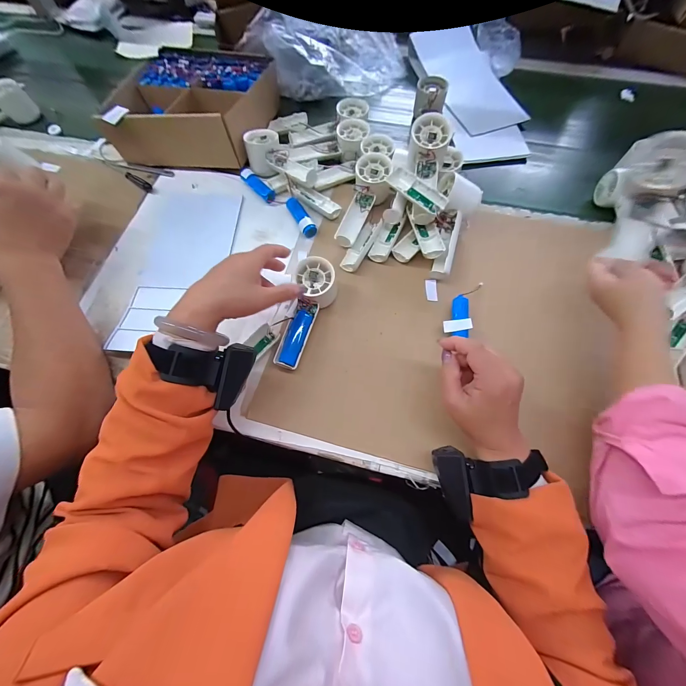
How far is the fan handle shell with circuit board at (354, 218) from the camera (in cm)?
46.1
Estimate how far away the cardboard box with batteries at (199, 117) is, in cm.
53.7
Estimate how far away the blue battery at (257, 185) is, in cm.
50.6
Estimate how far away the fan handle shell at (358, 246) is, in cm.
45.1
